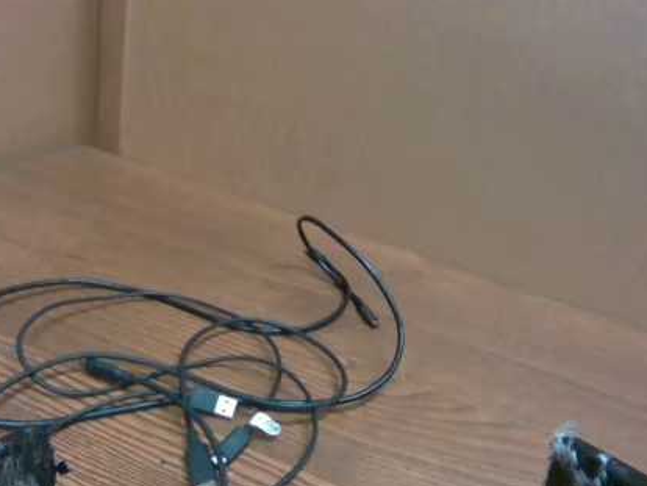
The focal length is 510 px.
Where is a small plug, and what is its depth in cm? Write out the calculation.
Location: (207, 400)
Edge pixels: (189, 394), (235, 410)
Size in the image = √((235 − 189)² + (410 − 394)²) = 49 px
Physical size ≈ 3.2 cm
Depth = focal length × physical size ÷ size in the image = 510 × 3.2 ÷ 49 = 33.3 cm
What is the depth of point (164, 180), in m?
0.671
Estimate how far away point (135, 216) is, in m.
0.565
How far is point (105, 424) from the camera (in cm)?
30.7
